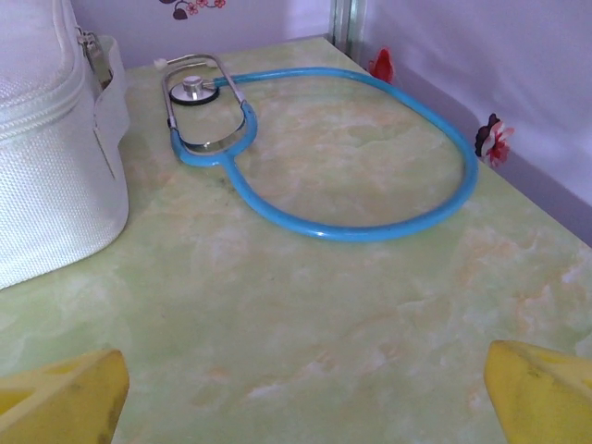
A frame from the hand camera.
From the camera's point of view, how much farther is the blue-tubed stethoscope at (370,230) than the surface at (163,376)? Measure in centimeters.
5.2

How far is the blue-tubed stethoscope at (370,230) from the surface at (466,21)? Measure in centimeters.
22.7

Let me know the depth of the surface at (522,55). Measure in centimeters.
27.3

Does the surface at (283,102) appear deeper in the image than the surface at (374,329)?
Yes.

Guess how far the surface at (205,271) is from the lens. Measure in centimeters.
19.9

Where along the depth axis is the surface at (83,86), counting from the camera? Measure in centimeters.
17.2

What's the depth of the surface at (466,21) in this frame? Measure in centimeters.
30.8

